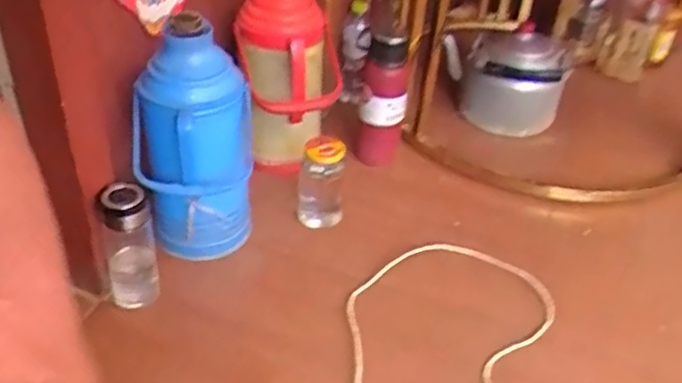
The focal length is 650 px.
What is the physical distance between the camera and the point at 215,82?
871 millimetres

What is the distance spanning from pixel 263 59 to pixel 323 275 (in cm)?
35.9

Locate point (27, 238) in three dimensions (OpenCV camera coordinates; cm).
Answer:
(-15.2, 2.3, 31.6)

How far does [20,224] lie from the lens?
320 millimetres

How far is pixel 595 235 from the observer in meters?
1.137

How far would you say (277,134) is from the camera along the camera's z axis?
113.3 cm

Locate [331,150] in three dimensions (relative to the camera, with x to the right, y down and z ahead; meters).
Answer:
(-0.015, -0.065, 1.025)

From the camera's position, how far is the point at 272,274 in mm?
1007

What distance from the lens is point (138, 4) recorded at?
36.87 inches

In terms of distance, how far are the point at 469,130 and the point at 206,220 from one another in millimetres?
696

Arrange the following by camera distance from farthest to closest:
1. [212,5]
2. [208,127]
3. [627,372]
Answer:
[212,5] → [627,372] → [208,127]

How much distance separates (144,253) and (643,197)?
3.074ft

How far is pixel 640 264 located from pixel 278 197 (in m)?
0.623

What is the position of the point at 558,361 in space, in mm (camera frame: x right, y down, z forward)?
(344, 268, 1032)

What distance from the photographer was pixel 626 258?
3.585 ft

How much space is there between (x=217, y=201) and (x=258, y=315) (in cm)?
17.5

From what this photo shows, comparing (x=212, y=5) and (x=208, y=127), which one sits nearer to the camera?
(x=208, y=127)

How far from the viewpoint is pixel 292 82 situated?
106.8 cm

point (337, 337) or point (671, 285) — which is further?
point (671, 285)

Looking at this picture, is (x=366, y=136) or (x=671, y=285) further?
(x=366, y=136)

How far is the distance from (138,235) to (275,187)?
1.132 feet

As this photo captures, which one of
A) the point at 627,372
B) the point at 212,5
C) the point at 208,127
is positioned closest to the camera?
the point at 208,127

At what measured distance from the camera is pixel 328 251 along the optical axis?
41.23 inches
